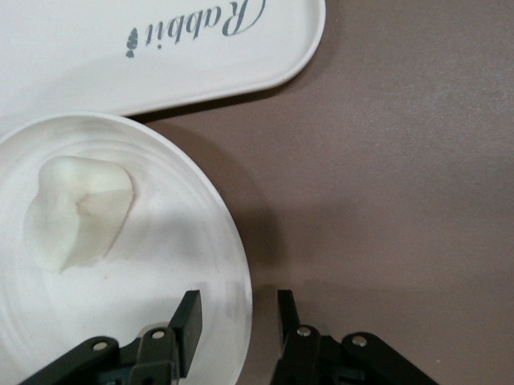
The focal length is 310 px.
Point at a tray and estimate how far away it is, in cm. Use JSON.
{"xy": [97, 64], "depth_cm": 18.9}
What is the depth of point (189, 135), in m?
0.181
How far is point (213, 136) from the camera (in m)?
0.178
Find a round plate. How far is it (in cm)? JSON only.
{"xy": [181, 241], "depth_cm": 18.3}
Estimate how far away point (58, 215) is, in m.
0.178
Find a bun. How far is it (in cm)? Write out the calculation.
Location: (75, 220)
Endpoints: (59, 273), (94, 160)
Span in the image = sqrt((94 - 59)**2 + (273 - 160)**2) = 118 px
Physical span ~ 7.2 cm
Depth = focal length * physical span / span in the image = 310 * 7.2 / 118 = 18.9 cm
